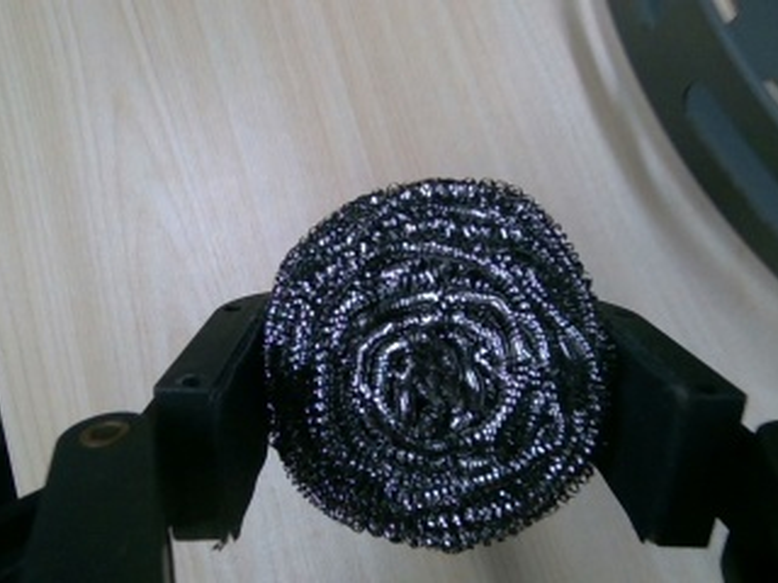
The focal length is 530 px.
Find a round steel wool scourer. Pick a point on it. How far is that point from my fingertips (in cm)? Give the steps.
Where the fingertips would meet: pixel (410, 322), depth ≈ 11.2 cm
Round steel wool scourer: pixel (438, 348), depth ≈ 6.5 cm
Ahead = object depth - fingertip depth = 6.5 - 11.2 = -4.7 cm
Right of the fingertips ≈ 0.0 cm
Down from the fingertips ≈ 0.1 cm
Distance = sqrt(ahead^2 + right^2 + down^2) = sqrt((-4.7)^2 + 0.0^2 + 0.1^2) = 4.7 cm
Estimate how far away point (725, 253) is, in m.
0.154
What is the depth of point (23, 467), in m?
0.176
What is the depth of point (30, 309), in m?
0.182
